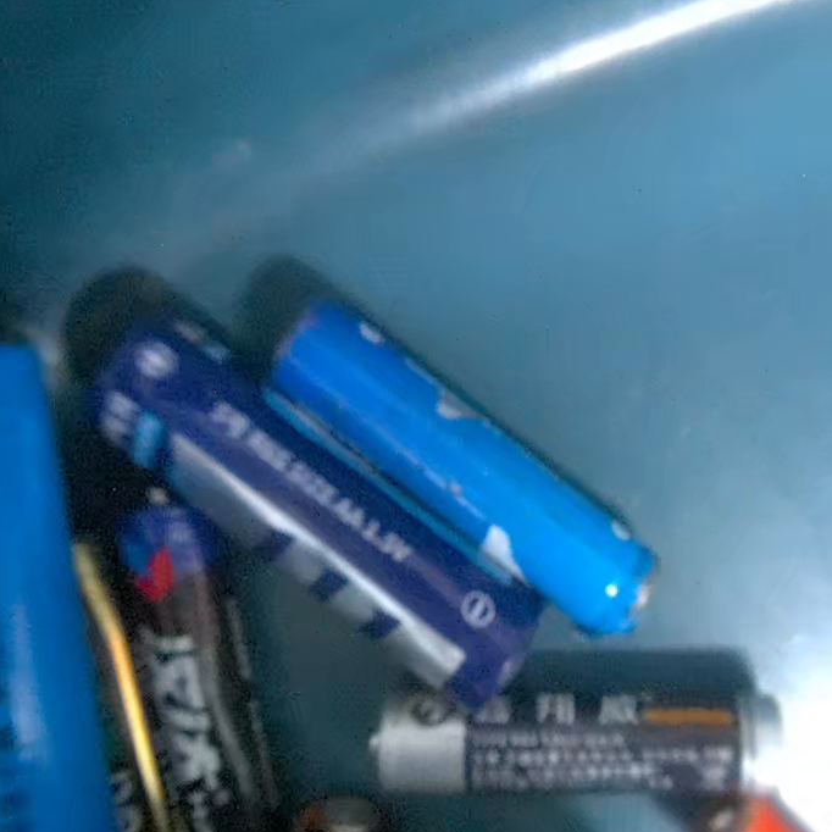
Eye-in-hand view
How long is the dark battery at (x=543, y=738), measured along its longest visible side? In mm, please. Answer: I'd guess 43 millimeters.
